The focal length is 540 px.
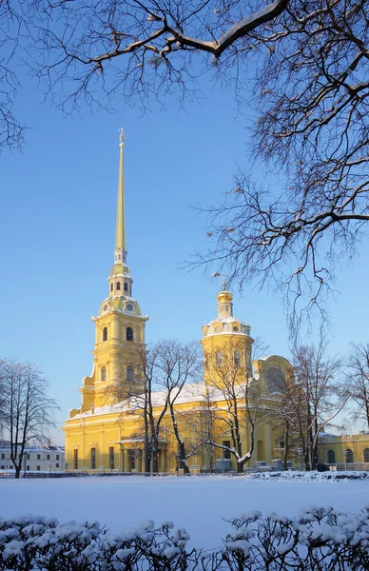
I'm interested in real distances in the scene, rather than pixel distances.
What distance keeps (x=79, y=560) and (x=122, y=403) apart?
61622 millimetres

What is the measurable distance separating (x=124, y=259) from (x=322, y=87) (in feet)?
234

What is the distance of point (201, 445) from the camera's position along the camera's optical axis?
48031mm

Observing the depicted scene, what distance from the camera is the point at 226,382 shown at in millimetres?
43625

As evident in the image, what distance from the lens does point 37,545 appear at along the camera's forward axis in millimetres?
4500

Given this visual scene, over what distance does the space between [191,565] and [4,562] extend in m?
2.12

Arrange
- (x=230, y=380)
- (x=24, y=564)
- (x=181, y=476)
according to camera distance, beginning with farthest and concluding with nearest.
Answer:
(x=230, y=380)
(x=181, y=476)
(x=24, y=564)

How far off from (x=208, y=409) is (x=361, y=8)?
42.8 meters

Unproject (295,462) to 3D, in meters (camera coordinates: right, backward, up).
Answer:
(11.73, -56.84, -18.67)

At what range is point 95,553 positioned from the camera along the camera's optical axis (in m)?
4.45

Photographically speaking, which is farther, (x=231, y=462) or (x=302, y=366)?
(x=231, y=462)

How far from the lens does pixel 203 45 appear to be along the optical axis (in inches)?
225

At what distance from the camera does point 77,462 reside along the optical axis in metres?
68.5

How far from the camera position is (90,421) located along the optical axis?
2638 inches

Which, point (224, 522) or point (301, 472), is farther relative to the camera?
point (301, 472)

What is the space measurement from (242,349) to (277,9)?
4383 cm

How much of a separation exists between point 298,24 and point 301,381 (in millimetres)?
36748

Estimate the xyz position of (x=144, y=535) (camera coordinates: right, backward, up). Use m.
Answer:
(-0.34, -4.58, -2.13)

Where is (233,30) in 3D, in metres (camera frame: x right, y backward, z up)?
(0.49, -5.40, 2.56)

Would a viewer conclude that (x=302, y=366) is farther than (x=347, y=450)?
No

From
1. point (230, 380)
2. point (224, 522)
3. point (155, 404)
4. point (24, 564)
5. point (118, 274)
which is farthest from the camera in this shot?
point (118, 274)

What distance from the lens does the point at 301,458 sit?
53.1 m

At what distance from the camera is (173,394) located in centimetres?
6225
